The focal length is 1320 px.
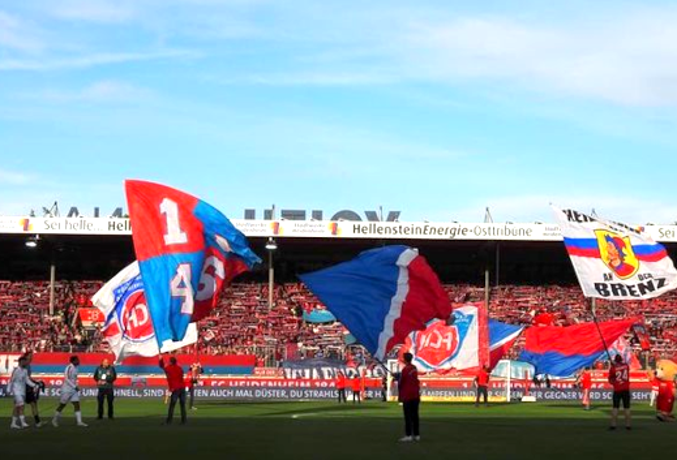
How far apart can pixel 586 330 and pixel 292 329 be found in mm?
26799

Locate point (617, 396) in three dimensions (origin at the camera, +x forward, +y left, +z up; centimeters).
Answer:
(3223, -689, -413)

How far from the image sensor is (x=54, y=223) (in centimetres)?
7570

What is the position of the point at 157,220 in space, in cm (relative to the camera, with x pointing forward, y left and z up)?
(3733, 504, 26)

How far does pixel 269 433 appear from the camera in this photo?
3064cm

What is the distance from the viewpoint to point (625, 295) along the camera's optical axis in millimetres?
38922

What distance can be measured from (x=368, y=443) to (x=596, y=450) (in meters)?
4.72

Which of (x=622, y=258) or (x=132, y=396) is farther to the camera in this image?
(x=132, y=396)

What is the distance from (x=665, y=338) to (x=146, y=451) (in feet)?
174

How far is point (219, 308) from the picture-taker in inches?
3049

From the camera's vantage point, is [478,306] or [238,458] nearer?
[238,458]

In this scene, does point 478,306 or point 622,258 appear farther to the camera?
point 478,306

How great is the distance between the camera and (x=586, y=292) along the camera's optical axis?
123 ft

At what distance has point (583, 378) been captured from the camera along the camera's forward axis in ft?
163

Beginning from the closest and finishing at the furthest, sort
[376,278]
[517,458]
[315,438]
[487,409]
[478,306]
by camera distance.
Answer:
[517,458], [315,438], [376,278], [487,409], [478,306]

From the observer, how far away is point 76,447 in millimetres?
25589

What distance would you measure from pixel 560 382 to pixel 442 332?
9497 mm

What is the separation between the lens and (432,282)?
38283 millimetres

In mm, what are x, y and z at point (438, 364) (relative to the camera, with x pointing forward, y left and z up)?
(55330, -4223, -5648)

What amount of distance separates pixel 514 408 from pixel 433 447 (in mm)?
23480

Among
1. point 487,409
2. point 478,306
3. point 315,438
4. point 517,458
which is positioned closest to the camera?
point 517,458

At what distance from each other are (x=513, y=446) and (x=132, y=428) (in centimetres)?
1120

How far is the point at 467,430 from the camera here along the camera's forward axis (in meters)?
32.0
